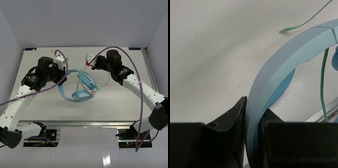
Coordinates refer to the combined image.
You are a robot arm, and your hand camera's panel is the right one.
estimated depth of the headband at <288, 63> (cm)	8.1
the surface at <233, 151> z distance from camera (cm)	7.0
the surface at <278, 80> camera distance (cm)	8.3
